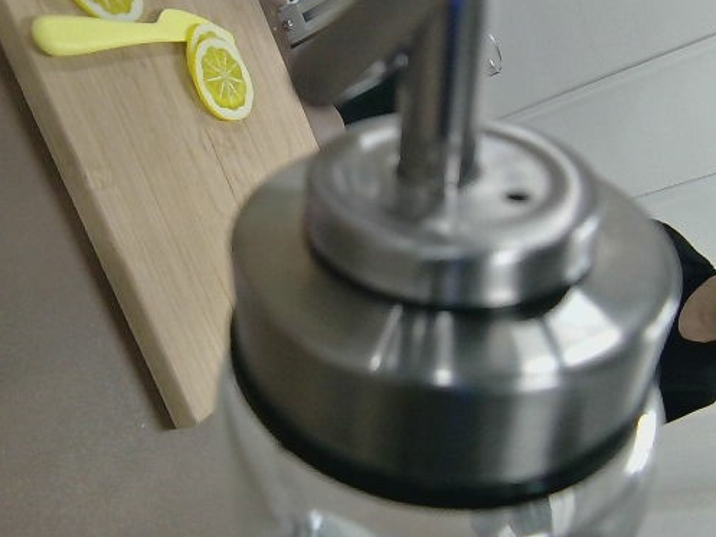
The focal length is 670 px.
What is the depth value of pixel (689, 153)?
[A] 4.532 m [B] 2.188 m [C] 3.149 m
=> B
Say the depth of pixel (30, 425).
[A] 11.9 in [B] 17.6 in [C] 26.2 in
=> A
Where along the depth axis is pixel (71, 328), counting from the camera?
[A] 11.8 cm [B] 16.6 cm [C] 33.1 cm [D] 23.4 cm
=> C
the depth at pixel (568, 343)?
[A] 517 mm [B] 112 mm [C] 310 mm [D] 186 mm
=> D
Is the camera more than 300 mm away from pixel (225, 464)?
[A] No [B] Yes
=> B
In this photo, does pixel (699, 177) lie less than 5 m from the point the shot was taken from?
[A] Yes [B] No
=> A
